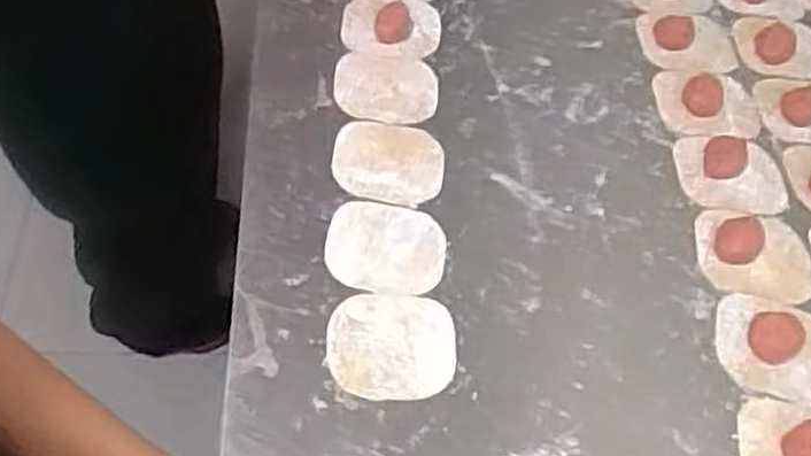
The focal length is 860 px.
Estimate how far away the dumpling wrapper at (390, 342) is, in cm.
56.6
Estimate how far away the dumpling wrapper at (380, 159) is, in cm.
66.1
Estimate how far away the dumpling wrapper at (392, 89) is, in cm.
70.6
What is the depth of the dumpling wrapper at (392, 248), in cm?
61.5
